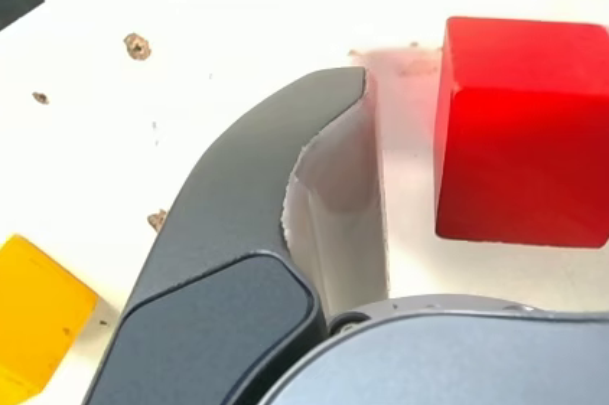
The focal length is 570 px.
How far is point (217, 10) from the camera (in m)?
0.149
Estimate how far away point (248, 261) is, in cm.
7.5
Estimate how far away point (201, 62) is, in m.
0.157
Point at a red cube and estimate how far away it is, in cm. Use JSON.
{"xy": [543, 110], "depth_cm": 10.8}
